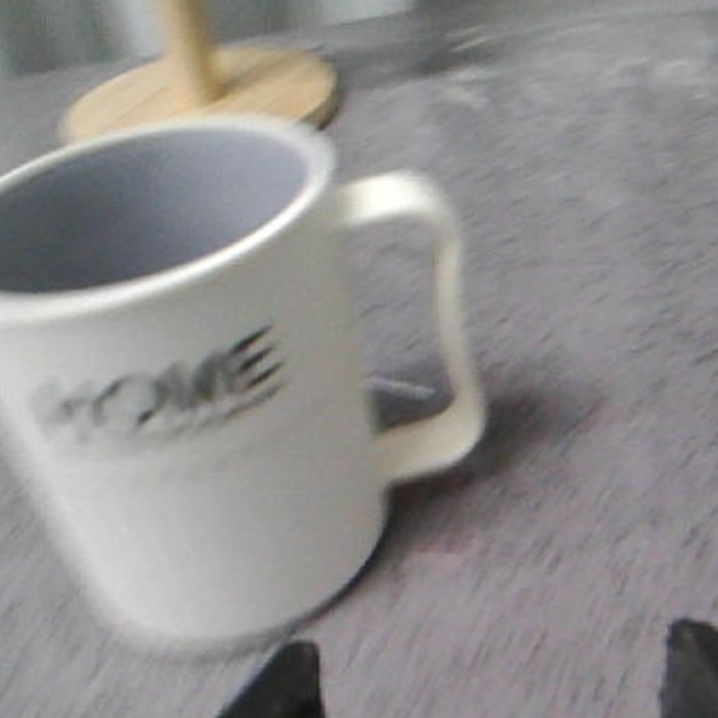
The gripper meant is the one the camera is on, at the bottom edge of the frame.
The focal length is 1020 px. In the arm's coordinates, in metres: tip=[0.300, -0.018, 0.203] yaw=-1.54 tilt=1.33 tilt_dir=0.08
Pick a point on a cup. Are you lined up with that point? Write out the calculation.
Cup: at (179, 391)
Where the gripper would land if it went straight down: below the picture
Error right in the picture ≈ -0.059 m
Error up in the picture ≈ 0.086 m
Picture right, in the arm's axes = (cos(yaw), sin(yaw)) = (cos(-1.54), sin(-1.54)) = (0.031, -1.000)
Picture up, in the arm's axes = (-sin(yaw), cos(yaw)) = (1.000, 0.031)
Move = error right × picture right + error up × picture up = -0.059 × (0.031, -1.000) + 0.086 × (1.000, 0.031) = (0.084, 0.062) m
New position = tip + move = (0.300, -0.018) + (0.084, 0.062) = (0.384, 0.044) m
Distance to move = √(0.084² + 0.062²) = 0.104 m
Lined up (within 0.02 m)? 0.104 ≥ 0.02, so no
